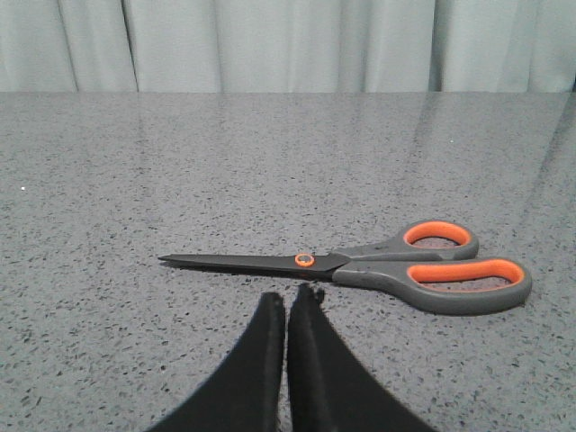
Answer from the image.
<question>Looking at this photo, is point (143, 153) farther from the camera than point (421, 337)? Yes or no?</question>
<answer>Yes.</answer>
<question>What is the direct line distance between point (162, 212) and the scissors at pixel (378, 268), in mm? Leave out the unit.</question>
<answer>152</answer>
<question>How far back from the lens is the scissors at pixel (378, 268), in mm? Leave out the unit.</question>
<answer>239</answer>
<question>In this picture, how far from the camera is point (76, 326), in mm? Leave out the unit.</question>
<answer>208</answer>
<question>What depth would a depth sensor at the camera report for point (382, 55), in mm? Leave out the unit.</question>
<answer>593</answer>
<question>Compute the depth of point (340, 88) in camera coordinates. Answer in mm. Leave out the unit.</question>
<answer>625</answer>
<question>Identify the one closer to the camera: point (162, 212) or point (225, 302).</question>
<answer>point (225, 302)</answer>
